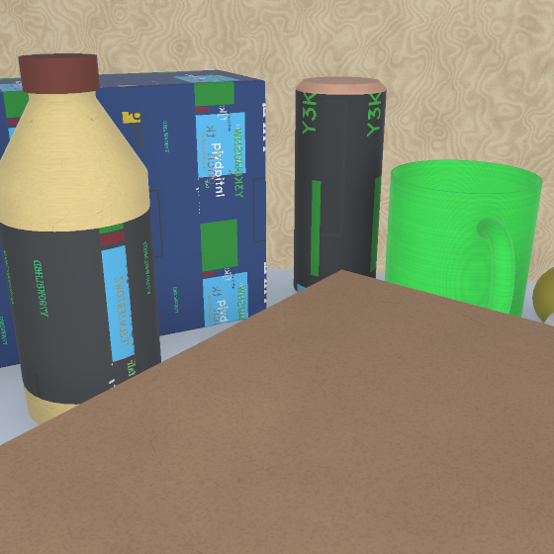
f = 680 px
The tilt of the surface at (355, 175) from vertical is 0°.
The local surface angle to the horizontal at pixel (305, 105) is 90°.
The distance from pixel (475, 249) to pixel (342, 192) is 9 centimeters.
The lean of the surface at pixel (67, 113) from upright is 31°.
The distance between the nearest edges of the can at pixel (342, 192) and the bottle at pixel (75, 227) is 12 centimeters.
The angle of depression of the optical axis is 22°.
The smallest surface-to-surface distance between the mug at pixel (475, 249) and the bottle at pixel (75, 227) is 14 centimeters.
